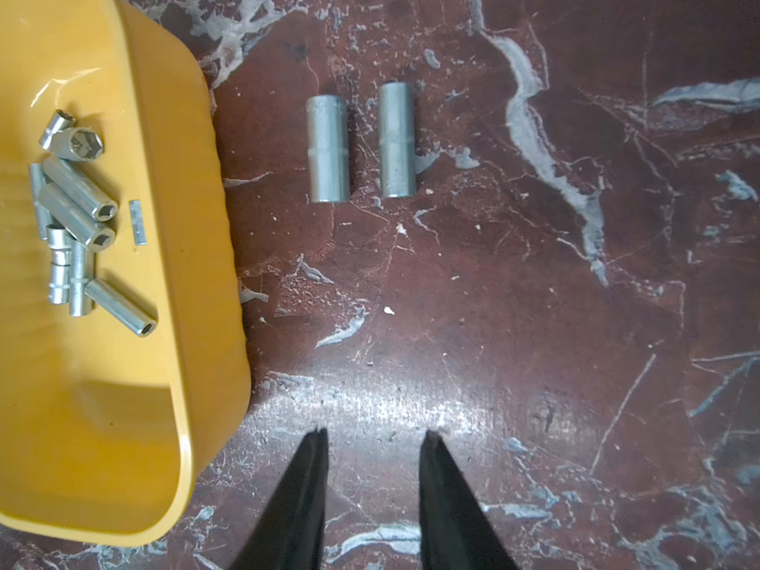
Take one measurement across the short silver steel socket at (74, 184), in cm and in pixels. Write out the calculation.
Real size: about 5.2 cm
Opposite edges: (45, 158), (112, 218)
Apparent size = sqrt((112 - 45)^2 + (218 - 158)^2) = 90 px
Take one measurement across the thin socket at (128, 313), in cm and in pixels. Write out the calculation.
Real size: about 4.9 cm
Opposite edges: (88, 282), (151, 331)
Apparent size = sqrt((151 - 88)^2 + (331 - 282)^2) = 80 px
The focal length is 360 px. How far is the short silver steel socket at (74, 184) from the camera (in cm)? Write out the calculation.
Distance from the camera = focal length * real size / apparent size = 360 * 5.2 / 90 = 20.8 cm
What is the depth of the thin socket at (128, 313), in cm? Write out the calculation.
Distance from the camera = focal length * real size / apparent size = 360 * 4.9 / 80 = 22.1 cm
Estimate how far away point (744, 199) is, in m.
0.145
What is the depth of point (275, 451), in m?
0.216
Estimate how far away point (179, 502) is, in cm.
15.1
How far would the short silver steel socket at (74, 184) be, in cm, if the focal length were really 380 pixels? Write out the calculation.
Distance from the camera = focal length * real size / apparent size = 380 * 5.2 / 90 = 22.0 cm
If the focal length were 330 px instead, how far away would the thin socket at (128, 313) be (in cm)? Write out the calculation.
Distance from the camera = focal length * real size / apparent size = 330 * 4.9 / 80 = 20.2 cm
